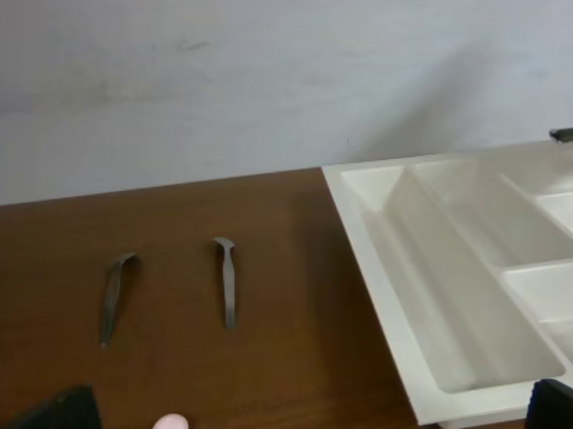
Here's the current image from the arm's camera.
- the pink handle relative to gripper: Left: 9.0 cm; down: 15.1 cm; forward: 12.9 cm.
